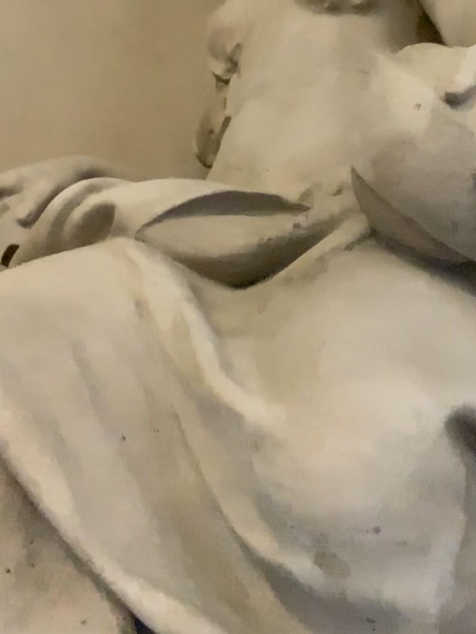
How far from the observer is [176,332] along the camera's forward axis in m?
1.31

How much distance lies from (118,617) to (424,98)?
0.78m

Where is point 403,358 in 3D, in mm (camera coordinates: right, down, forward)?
(209, 52, 1144)

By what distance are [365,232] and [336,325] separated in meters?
0.31

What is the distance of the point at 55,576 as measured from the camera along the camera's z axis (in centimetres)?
117

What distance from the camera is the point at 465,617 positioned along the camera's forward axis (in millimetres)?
1157

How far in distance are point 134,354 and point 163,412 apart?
0.33 feet

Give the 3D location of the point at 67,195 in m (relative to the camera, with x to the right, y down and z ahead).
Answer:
(-0.33, -0.23, 1.72)

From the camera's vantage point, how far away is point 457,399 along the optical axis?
1124 millimetres

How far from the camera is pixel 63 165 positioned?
2285 millimetres

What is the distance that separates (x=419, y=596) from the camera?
1.11m

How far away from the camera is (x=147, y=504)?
121cm

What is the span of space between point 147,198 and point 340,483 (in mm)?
725

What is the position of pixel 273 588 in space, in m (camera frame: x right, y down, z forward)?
(0.05, 0.34, 1.18)

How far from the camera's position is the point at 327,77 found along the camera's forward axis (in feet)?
6.29

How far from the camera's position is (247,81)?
2.05 metres
